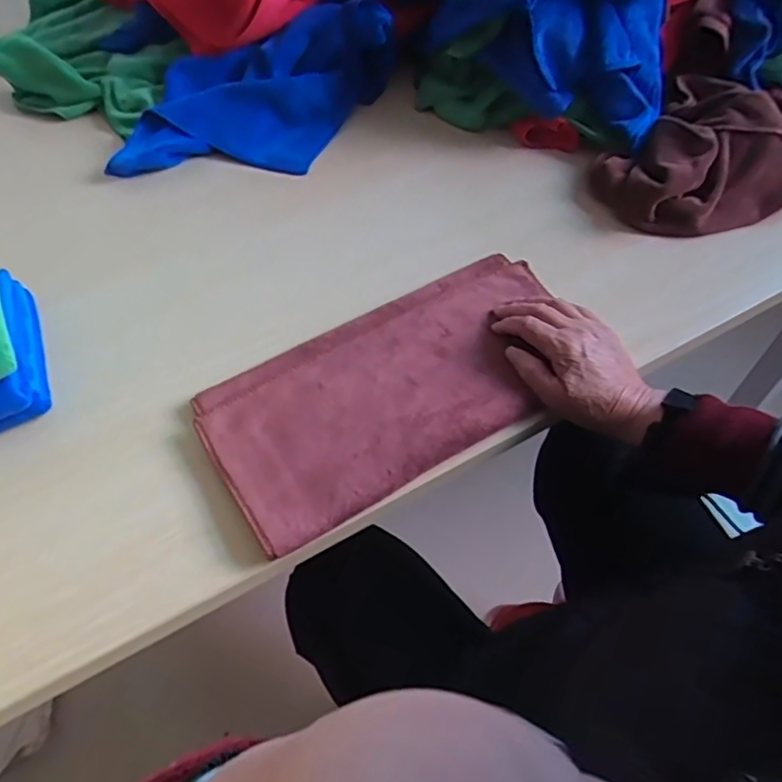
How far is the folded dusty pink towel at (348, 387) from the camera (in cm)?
52.2
